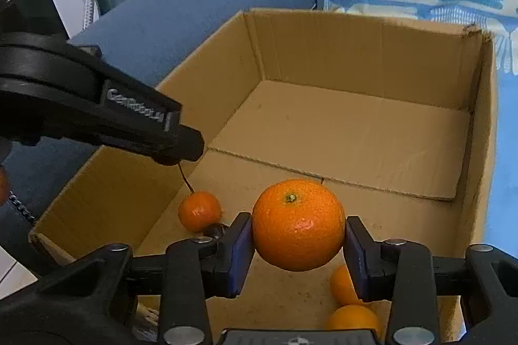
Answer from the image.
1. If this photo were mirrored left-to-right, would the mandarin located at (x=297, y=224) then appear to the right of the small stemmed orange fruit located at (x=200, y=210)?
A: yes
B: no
B
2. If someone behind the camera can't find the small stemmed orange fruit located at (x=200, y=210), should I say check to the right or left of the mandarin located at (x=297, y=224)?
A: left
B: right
A
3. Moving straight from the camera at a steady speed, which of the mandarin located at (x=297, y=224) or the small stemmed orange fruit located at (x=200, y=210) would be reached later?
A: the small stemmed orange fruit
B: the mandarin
A
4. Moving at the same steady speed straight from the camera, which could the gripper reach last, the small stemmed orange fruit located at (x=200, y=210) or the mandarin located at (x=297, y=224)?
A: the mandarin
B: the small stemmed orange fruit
B
